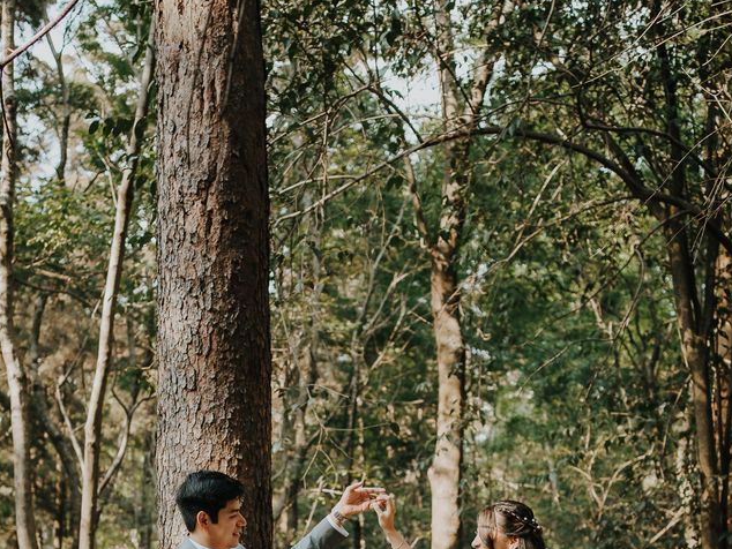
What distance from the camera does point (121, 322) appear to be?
57.5ft

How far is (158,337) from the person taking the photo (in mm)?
3536

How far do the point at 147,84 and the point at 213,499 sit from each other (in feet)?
15.8

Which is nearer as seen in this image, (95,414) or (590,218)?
(95,414)

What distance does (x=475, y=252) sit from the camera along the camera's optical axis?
7.90 m

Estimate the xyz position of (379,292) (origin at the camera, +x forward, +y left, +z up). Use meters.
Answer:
(17.23, -0.24, -0.32)

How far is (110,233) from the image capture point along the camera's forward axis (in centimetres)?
1372

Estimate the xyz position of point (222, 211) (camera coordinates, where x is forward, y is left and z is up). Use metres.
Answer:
(3.49, 0.53, 0.23)

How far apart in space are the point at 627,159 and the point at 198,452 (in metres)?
4.62

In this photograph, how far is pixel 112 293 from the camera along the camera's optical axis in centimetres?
747

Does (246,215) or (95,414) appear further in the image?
(95,414)

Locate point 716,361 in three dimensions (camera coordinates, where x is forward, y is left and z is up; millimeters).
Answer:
(7454, -2753, -685)

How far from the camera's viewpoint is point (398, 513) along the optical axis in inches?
736

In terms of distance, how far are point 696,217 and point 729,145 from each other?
1.08 m

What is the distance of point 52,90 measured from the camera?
17570mm

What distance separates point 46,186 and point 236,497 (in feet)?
37.1

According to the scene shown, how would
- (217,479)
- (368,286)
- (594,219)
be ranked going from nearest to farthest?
(217,479), (594,219), (368,286)

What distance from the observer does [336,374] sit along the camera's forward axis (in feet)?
60.5

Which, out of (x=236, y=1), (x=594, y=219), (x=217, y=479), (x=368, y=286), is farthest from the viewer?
(x=368, y=286)

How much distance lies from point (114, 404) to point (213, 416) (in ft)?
62.5

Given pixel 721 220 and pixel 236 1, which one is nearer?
pixel 236 1

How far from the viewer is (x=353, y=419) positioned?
54.5 feet

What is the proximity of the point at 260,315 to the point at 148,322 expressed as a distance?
1241 centimetres
